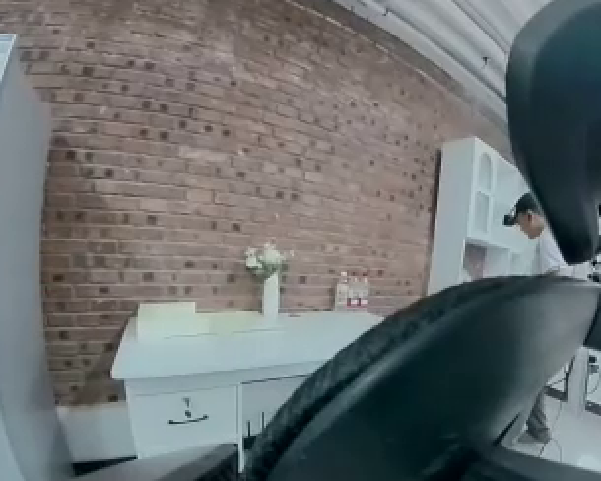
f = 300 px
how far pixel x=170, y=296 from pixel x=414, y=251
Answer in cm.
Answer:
Around 154.2 centimetres.
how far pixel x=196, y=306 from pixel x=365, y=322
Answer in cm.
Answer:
Around 84.1 centimetres.
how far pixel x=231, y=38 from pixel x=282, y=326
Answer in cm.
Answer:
Around 140.1 centimetres.
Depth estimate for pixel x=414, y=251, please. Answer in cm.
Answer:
I'd say 197.1 centimetres.
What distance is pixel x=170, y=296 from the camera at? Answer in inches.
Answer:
The depth is 50.8 inches.
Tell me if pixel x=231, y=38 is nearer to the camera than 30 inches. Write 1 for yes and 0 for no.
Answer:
0
